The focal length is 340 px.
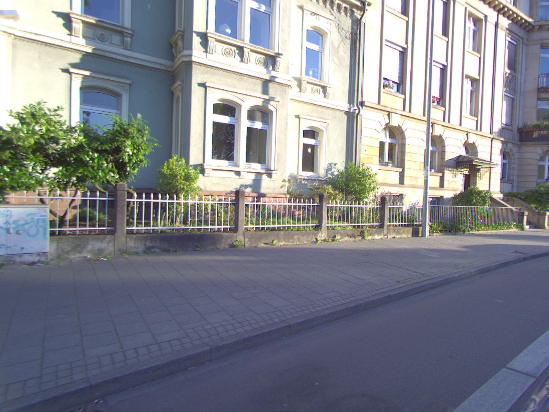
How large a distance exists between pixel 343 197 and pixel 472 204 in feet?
24.0

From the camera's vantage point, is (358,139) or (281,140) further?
(358,139)

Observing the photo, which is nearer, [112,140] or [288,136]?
[112,140]

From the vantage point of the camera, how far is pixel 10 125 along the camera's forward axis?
5.39 metres

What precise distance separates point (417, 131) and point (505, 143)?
9.53m

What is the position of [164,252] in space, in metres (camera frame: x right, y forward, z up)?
(-2.27, 7.17, -0.93)

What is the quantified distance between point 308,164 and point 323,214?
9.10 m

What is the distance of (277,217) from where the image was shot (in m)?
9.87

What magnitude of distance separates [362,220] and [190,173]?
5592 millimetres

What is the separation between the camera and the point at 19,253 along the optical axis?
5.81m

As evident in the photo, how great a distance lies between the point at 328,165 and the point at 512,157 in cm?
1717

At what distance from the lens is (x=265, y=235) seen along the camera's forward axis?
8613 millimetres

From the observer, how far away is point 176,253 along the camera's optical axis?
7.14 meters

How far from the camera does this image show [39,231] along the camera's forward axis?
19.6 ft

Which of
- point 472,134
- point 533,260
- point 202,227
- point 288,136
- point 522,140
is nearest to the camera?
point 202,227

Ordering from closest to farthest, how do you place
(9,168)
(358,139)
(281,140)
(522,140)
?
(9,168) → (281,140) → (358,139) → (522,140)

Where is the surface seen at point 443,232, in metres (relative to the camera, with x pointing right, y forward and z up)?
(6.41, 12.64, -0.97)

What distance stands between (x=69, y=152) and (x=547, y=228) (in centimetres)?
2065

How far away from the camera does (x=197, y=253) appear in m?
7.10

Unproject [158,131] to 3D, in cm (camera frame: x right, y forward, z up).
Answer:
(-362, 1076, 224)

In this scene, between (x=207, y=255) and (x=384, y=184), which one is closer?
(x=207, y=255)

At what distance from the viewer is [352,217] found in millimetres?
10870

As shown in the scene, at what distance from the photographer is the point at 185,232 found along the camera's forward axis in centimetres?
759
